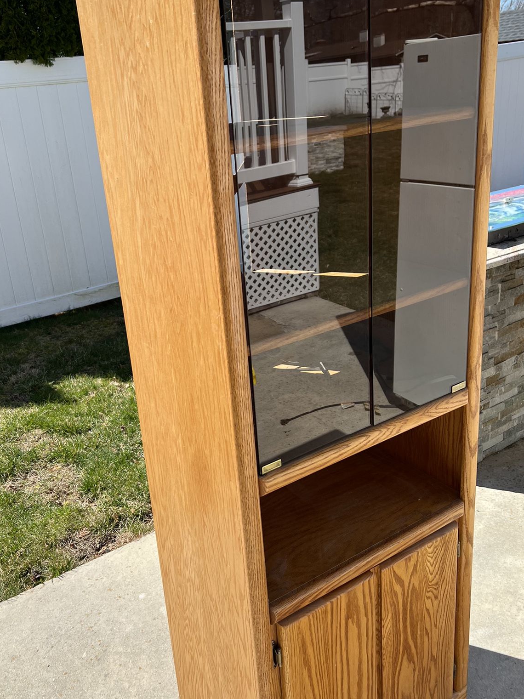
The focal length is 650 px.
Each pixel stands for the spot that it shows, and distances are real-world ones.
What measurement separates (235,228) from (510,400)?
2488mm

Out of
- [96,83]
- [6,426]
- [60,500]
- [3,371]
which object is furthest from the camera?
[3,371]

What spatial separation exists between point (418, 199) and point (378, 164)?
163 millimetres

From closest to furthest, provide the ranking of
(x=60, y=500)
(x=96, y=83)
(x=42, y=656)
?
(x=96, y=83)
(x=42, y=656)
(x=60, y=500)

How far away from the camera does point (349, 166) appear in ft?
4.43

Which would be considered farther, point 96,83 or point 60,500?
point 60,500

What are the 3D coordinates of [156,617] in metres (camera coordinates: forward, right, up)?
(2.44, -0.40, -1.00)

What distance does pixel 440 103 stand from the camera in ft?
4.58

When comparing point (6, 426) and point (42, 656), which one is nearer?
point (42, 656)

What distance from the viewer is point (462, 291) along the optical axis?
61.0 inches

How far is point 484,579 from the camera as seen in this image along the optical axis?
8.13 ft

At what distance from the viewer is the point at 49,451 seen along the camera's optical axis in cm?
347

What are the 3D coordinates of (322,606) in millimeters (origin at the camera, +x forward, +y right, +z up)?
(1503, 137, -586)

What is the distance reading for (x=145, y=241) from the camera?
138cm

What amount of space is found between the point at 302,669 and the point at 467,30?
1.46m

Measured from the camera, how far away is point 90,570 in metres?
2.68

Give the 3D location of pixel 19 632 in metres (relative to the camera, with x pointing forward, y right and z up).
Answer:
(2.39, -0.89, -1.04)

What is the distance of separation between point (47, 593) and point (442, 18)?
7.87 ft

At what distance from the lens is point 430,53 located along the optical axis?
135 centimetres

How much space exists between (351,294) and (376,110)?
392 mm

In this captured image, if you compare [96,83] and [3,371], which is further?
[3,371]

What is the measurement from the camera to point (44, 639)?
7.74 ft

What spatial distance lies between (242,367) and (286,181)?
1.27 feet
